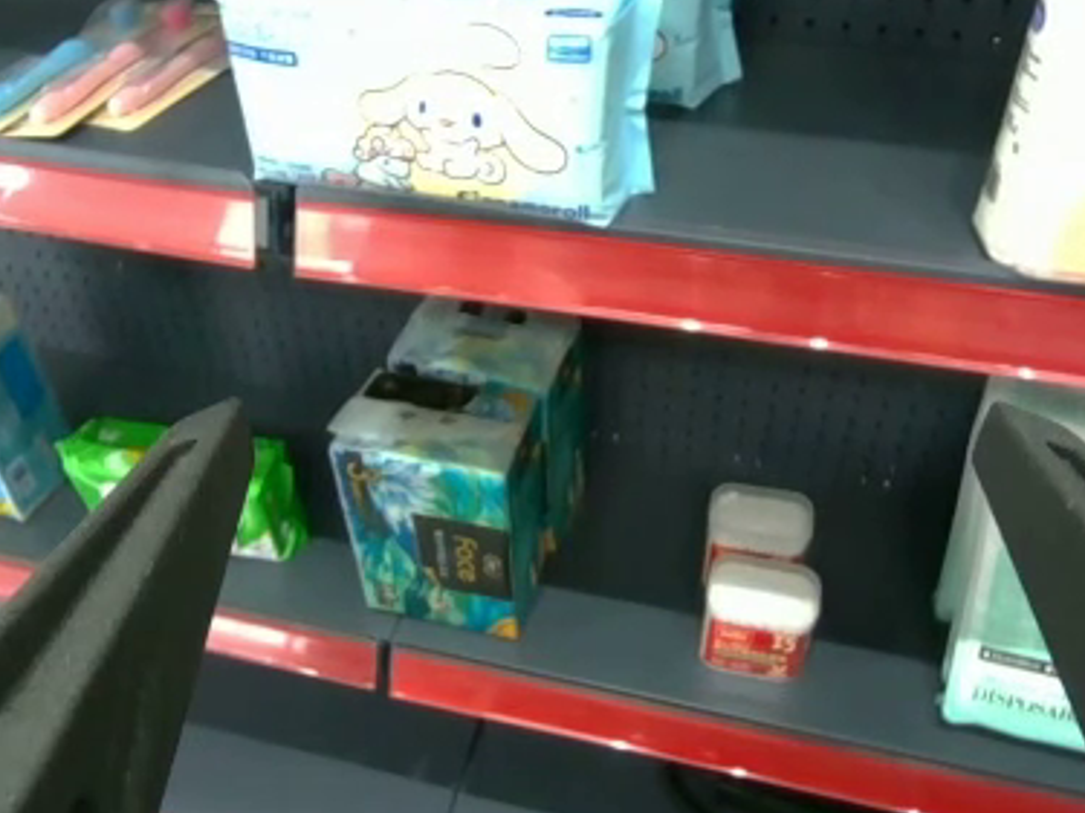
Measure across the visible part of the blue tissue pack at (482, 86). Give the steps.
True span ≈ 20.4 cm
Endpoints: (232, 64), (644, 101)
Span in the image = √((644 - 232)² + (101 - 64)²) = 414 px
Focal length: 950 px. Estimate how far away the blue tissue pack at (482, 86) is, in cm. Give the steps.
Depth = focal length × true span / span in the image = 950 × 20.4 / 414 = 46.8 cm
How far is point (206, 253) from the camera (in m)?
0.52
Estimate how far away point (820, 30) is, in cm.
64.1
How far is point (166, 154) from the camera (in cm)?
52.3
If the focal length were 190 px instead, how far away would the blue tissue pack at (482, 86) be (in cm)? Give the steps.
Depth = focal length × true span / span in the image = 190 × 20.4 / 414 = 9.4 cm
